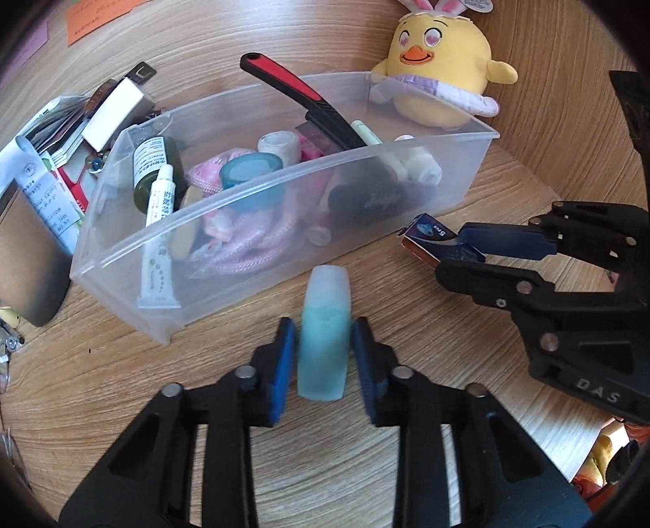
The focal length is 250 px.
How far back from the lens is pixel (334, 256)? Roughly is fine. 15cm.
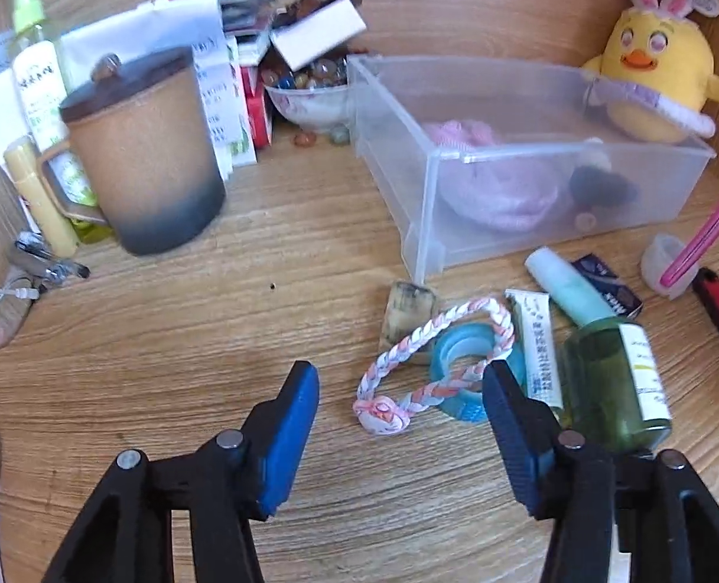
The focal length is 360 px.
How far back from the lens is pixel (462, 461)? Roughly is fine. 13cm.
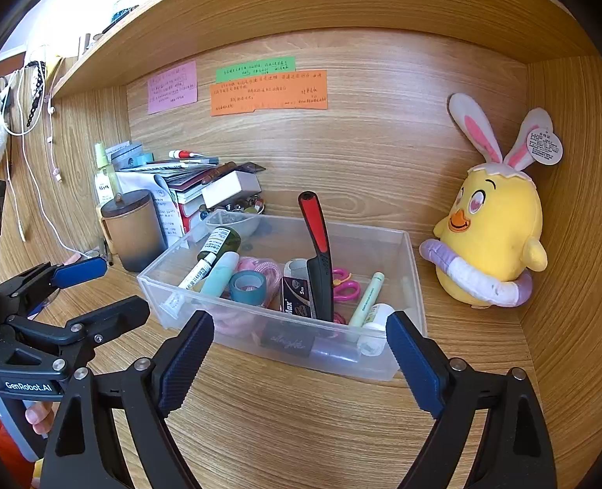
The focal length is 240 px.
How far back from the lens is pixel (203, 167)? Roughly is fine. 36cm.
